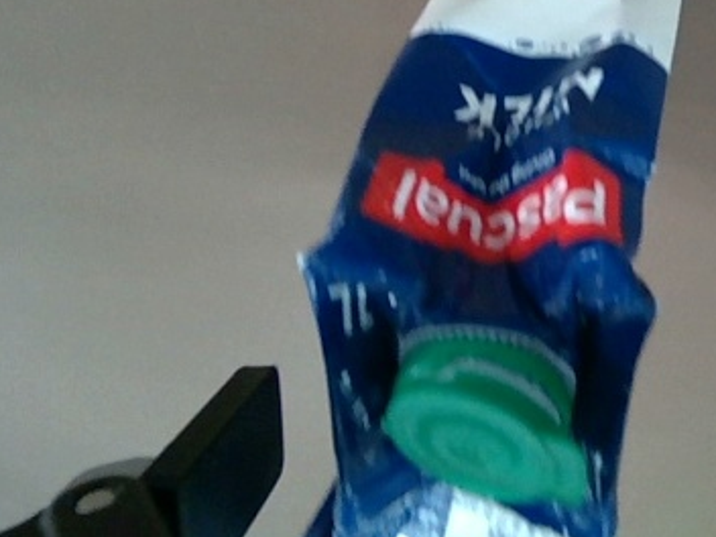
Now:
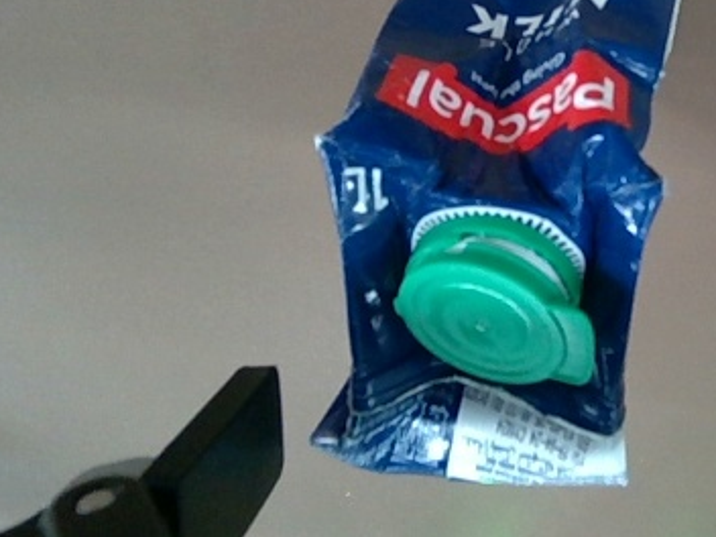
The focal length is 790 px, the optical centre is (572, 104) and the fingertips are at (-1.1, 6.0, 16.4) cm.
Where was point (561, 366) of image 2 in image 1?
[553, 487]
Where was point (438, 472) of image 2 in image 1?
out of view
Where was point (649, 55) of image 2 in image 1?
[641, 148]
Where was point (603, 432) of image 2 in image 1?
out of view
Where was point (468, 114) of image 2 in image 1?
[456, 218]
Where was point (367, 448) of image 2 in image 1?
out of view
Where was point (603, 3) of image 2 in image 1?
[593, 92]
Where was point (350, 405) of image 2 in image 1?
[336, 522]
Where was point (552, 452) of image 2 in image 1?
out of view
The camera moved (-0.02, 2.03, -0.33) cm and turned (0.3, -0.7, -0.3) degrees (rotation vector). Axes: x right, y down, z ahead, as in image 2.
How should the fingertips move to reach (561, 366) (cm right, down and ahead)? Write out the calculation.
Same point in image 1: (553, 487)
Lens distortion: small
With the camera's turn undone = (553, 487) rotated by (-0.3, 0.7, 0.3) degrees = (561, 492)
Shift in y = 492 - 366 = 126 px
Pixels from centre = 492 - 104 = 388 px
Depth = (focal length · move down - pixels from centre · move ahead) / shift = (790 · 2.03 - 388 · (-0.33)) / 126 = (1603.7 - (-128.04)) / 126 = 1731.74 / 126 = 13.7 cm
Right of the camera = (x - centre x) · depth / focal length = (561 - 572) · 13.7 / 790 = -0.2 cm
Down from the camera = (y - centre y) · depth / focal length = (366 - 104) · 13.7 / 790 = 4.5 cm
Offset = (right, down, depth) - fingertips = (-0.2, 4.5, 13.7) - (-1.1, 6.0, 16.4) = (0.9, -1.5, -2.7) cm
Would the fingertips close on that exact spot? maybe
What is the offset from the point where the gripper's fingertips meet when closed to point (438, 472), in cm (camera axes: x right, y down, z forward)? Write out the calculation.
Same point in image 1: out of view, so can't triangulate
Depth ≈ 15.6 cm
Right of the camera = (x - centre x) · depth / focal length = (438 - 572) · 15.6 / 790 = -2.6 cm
Down from the camera = (y - centre y) · depth / focal length = (472 - 104) · 15.6 / 790 = 7.3 cm
Offset = (right, down, depth) - fingertips = (-2.6, 7.3, 15.6) - (-1.1, 6.0, 16.4) = (-1.5, 1.3, -0.8) cm
Would the fingertips close on that exact spot? maybe
